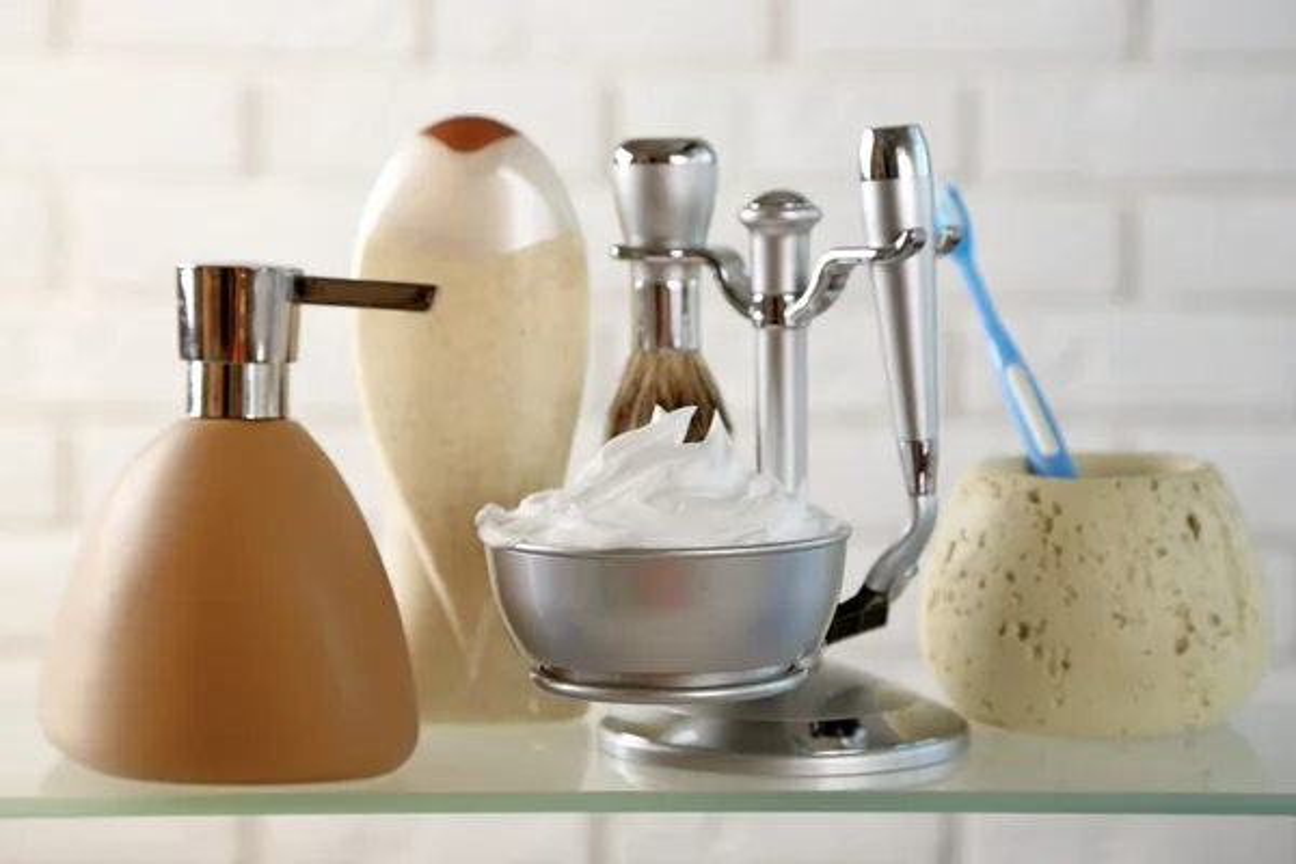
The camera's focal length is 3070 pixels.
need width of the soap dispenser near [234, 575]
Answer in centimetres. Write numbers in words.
Eight centimetres

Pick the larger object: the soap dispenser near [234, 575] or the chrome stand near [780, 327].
The chrome stand

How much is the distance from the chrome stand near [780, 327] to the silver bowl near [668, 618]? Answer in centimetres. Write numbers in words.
Eleven centimetres

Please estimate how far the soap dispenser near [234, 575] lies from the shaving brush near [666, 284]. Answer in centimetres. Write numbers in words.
Fifteen centimetres

